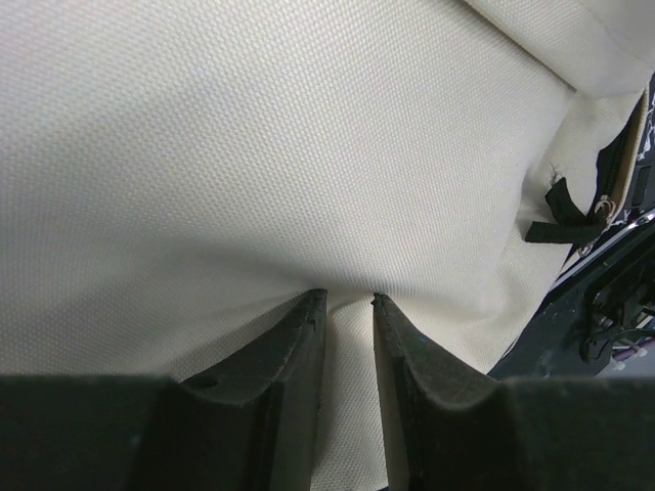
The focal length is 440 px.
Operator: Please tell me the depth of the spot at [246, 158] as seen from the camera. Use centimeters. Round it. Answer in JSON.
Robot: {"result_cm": 10}
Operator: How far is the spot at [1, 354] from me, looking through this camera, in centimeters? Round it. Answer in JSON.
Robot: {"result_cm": 10}
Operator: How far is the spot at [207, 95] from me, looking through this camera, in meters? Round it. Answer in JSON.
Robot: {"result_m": 0.09}
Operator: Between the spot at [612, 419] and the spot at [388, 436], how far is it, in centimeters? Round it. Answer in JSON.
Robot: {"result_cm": 7}
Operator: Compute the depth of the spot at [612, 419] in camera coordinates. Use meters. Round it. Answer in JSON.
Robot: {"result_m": 0.03}
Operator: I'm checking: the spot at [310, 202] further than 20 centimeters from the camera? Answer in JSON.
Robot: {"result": false}
